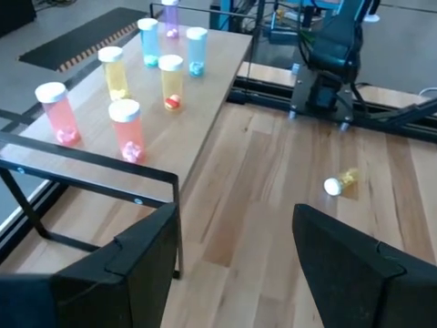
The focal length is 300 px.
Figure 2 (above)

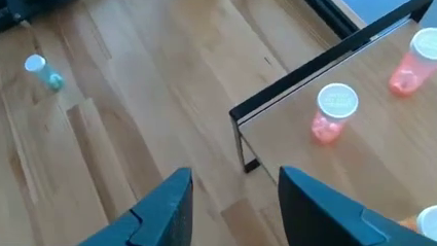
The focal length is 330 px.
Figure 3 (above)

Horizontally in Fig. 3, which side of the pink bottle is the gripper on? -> left
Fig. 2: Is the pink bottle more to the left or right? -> left
